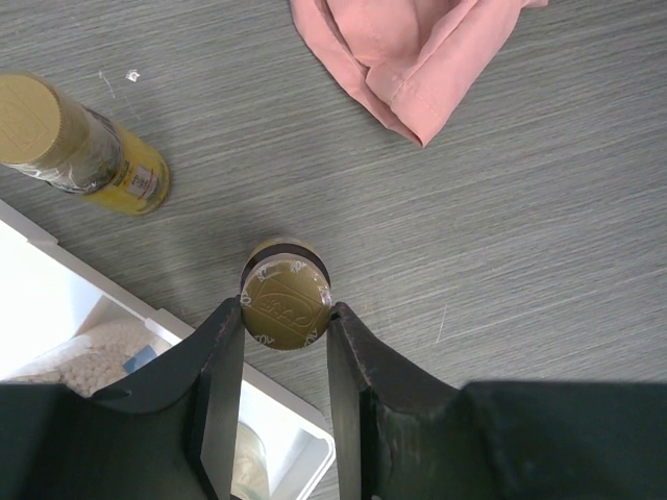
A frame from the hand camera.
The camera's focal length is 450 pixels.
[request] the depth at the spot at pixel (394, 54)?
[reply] It's 29.3 centimeters away.
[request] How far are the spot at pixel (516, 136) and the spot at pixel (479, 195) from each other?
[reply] My estimate is 4.8 centimeters.
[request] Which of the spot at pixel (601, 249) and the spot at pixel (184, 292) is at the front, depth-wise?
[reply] The spot at pixel (184, 292) is closest.
